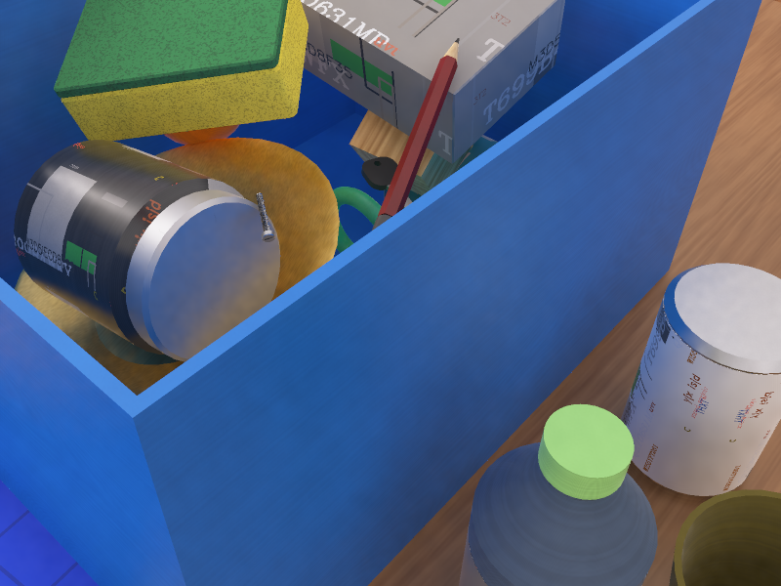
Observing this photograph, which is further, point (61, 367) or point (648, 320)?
point (648, 320)

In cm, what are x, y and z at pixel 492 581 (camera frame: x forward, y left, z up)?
(30.5, -3.7, -10.6)

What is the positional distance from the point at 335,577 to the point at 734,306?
0.227 meters

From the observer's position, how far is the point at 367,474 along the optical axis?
34.1 cm

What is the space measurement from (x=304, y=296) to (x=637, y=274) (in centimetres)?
33.4

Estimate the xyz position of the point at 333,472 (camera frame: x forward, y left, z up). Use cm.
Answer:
(31.5, 2.2, -6.8)

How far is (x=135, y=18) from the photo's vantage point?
1.365 ft

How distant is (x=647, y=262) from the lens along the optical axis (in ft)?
1.723

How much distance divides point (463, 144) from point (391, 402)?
0.189 meters

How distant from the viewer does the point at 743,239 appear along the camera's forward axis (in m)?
0.608

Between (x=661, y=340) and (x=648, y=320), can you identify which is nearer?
(x=661, y=340)

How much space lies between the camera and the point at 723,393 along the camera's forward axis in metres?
0.389

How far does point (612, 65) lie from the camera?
0.341 m

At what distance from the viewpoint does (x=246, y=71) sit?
0.382 meters

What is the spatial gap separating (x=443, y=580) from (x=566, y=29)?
0.342m

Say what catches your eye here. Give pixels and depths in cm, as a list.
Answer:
- key [380,173]: 45.7 cm
- pencil [419,137]: 38.9 cm

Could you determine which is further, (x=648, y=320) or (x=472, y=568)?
(x=648, y=320)

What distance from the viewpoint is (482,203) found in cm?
30.2
